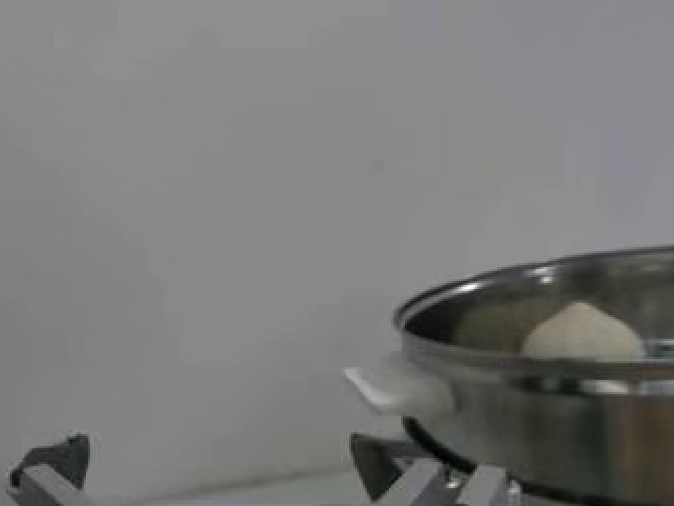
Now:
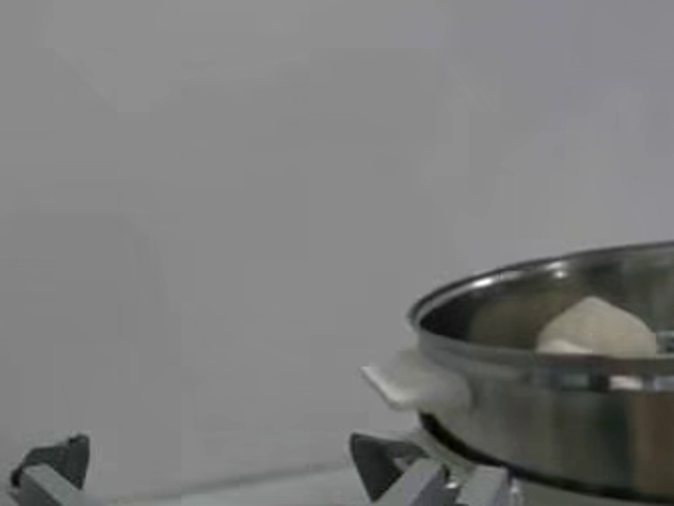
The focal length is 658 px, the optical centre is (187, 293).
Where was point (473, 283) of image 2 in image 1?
[458, 288]
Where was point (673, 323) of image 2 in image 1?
[662, 330]
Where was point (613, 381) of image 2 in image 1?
[599, 386]
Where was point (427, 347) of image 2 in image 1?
[412, 350]
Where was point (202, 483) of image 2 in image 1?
[184, 488]
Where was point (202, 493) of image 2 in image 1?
[184, 498]
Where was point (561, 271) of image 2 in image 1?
[548, 276]
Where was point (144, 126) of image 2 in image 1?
[129, 124]
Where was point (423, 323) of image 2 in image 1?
[408, 327]
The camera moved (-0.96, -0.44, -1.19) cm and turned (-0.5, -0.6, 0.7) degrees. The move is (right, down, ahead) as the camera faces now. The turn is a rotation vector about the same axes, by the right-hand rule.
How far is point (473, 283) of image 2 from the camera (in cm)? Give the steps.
Match in image 1: (458, 288)
Lens distortion: small
Corrected for the turn = (458, 288) rotated by (0.5, 0.6, -0.7) degrees = (466, 279)
Shift in x = 466 − 473 = -7 px, too small to triangulate
Depth ≈ 51.5 cm
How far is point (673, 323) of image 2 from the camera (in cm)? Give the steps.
Match in image 1: (662, 330)
Lens distortion: small
Corrected for the turn = (662, 330) rotated by (0.5, 0.6, -0.7) degrees = (673, 319)
Shift in y = 319 − 323 = -4 px, too small to triangulate
Depth ≈ 50.4 cm
